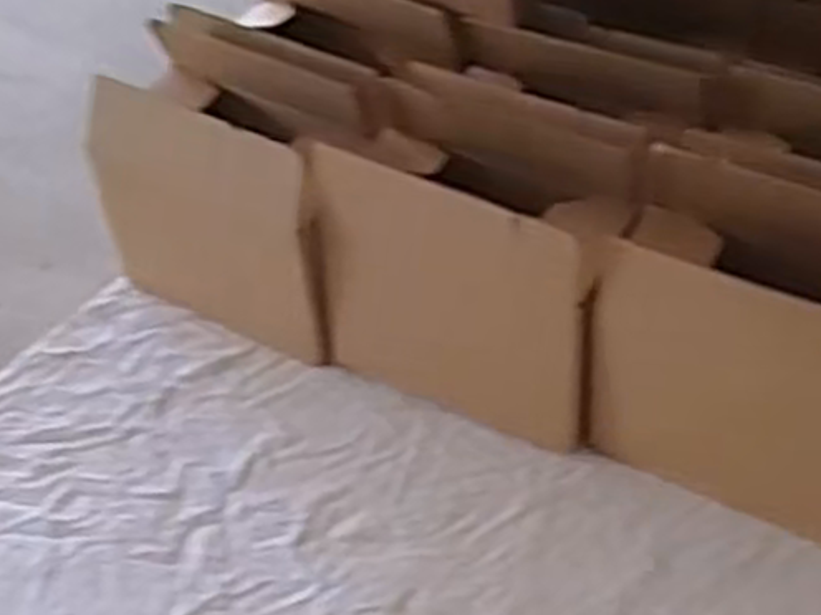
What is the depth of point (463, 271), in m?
0.95
